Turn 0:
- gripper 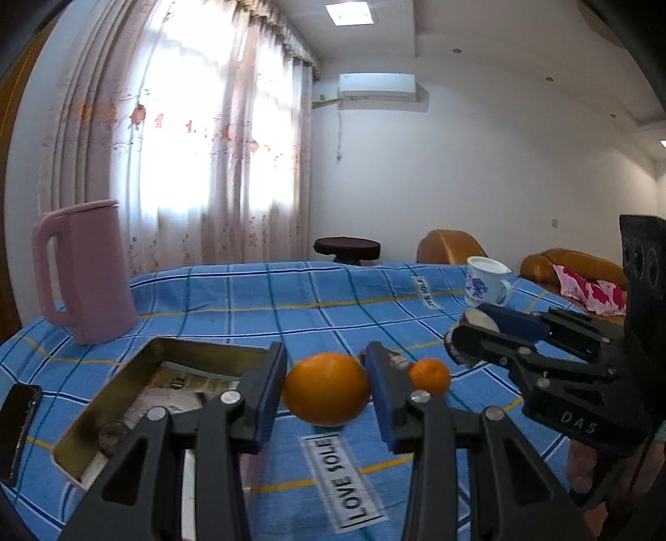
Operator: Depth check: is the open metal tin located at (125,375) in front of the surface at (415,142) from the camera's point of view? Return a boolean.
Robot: True
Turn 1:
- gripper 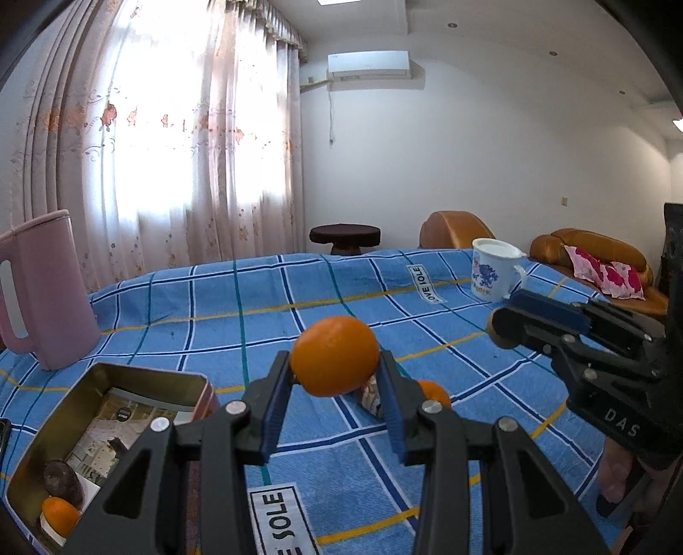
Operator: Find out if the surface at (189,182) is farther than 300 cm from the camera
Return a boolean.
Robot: False
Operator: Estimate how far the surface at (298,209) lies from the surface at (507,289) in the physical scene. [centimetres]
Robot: Approximately 221.6 cm
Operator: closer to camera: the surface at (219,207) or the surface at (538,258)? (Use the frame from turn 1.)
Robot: The surface at (219,207)
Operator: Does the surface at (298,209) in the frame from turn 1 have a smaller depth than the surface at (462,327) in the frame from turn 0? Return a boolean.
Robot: False
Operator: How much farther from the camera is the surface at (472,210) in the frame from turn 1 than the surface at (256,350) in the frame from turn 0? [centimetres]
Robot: 196.9 cm
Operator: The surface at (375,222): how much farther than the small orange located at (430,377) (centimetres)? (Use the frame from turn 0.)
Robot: Approximately 231.6 cm
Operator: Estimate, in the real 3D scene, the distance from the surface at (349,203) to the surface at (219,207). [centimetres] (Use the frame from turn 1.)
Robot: Approximately 143.0 cm
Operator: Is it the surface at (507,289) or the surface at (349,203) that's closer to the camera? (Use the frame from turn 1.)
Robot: The surface at (507,289)
